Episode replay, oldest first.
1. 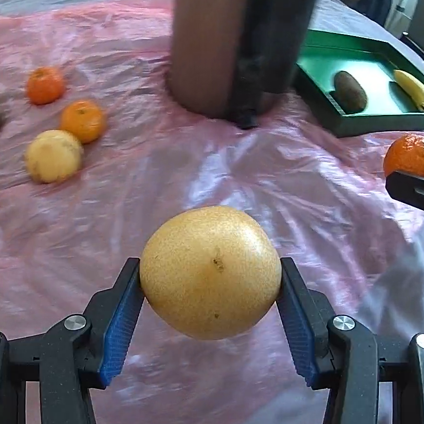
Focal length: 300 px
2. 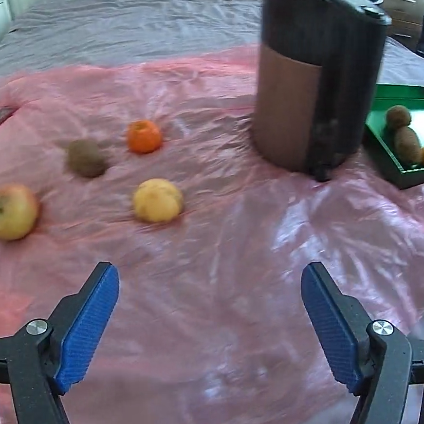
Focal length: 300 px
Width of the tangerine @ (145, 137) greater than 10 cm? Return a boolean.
false

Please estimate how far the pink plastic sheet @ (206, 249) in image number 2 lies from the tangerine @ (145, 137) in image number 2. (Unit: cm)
18.0

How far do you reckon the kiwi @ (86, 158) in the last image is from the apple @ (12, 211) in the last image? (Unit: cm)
12.0

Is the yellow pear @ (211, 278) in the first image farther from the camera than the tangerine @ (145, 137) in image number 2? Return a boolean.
false

